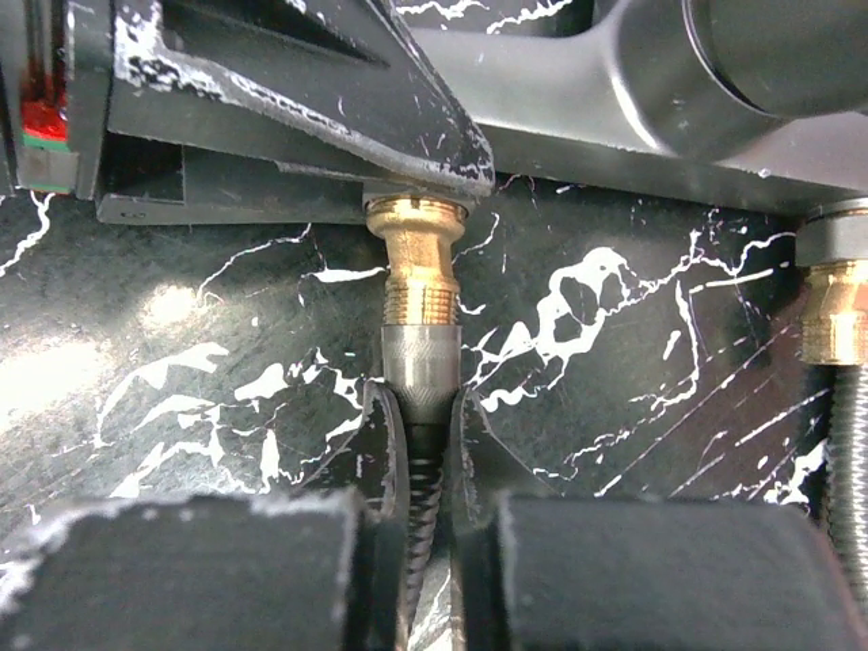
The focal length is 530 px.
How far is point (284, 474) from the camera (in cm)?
14.5
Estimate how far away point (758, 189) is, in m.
0.161
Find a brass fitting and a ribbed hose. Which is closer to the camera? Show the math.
Brass fitting: at (417, 227), depth ≈ 13.1 cm
Ribbed hose: at (848, 433), depth ≈ 17.6 cm
Comparison: 13.1 < 17.6
Answer: brass fitting
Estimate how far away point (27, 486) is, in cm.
13.2
